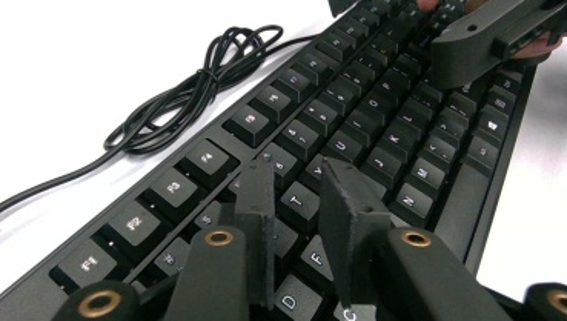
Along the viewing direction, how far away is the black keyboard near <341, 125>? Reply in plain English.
Depth: 16.5 cm.
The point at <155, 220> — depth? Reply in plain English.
11.6 cm or so.
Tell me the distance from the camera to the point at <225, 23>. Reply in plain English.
I'd estimate 23.4 cm.
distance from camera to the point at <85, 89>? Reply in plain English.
Roughly 17.4 cm.
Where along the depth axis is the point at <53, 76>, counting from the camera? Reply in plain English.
About 17.6 cm from the camera.
